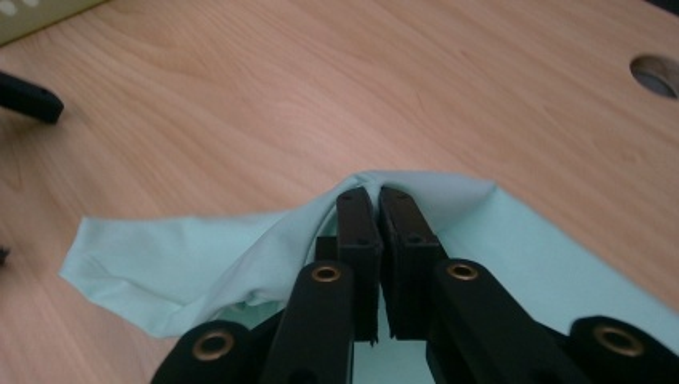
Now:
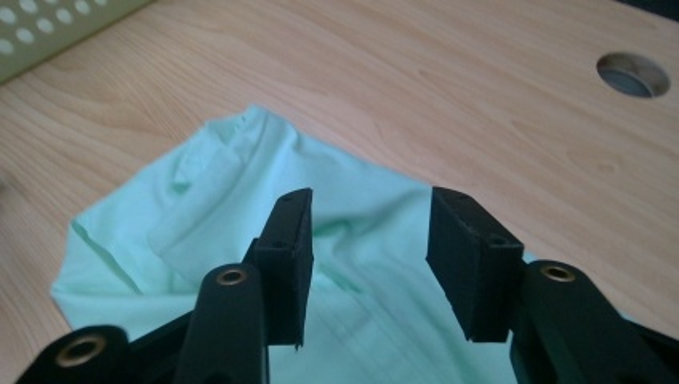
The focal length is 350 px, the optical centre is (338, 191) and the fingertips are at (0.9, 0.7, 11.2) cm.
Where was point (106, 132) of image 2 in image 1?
[163, 74]
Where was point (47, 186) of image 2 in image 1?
[108, 117]
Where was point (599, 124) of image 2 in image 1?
[626, 118]
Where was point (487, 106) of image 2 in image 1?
[523, 91]
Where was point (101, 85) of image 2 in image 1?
[158, 31]
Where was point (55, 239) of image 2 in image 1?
[116, 166]
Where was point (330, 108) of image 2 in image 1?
[375, 76]
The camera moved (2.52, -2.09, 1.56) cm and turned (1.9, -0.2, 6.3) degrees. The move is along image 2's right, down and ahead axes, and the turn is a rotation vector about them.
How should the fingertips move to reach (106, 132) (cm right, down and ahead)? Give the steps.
Match in image 1: (163, 74)
Lens distortion: small
With the camera's turn undone = (163, 74) rotated by (-1.9, 0.2, -6.3) degrees = (155, 106)
Disparity in x = 155 - 106 = 49 px
Pixels from centre = 155 - 338 = -183 px
Depth = (focal length · move right - pixels from centre · move ahead) / disparity = (350 · 2.52 - (-183) · 1.56) / 49 = (882 - (-285.48)) / 49 = 1167.48 / 49 = 23.8 cm
Right of the camera ≈ -16.0 cm
Down from the camera ≈ -4.1 cm
Offset = (right, down, depth) - fingertips = (-16.0, -4.1, 23.8) - (0.9, 0.7, 11.2) = (-16.9, -4.8, 12.6) cm
If I closed now, would that point be between the fingertips? no
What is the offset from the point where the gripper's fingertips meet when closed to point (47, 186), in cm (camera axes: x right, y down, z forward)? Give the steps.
Match in image 1: (108, 117)
Lens distortion: small
With the camera's turn undone = (108, 117) rotated by (-1.9, 0.2, -6.3) degrees = (105, 155)
Disparity in x = 105 - 47 = 58 px
Pixels from centre = 105 - 338 = -233 px
Depth = (focal length · move right - pixels from centre · move ahead) / disparity = (350 · 2.52 - (-233) · 1.56) / 58 = (882 - (-363.48)) / 58 = 1245.48 / 58 = 21.5 cm
Right of the camera ≈ -18.2 cm
Down from the camera ≈ -0.3 cm
Offset = (right, down, depth) - fingertips = (-18.2, -0.3, 21.5) - (0.9, 0.7, 11.2) = (-19.1, -1.0, 10.3) cm
If I closed now, would that point be between the fingertips? no
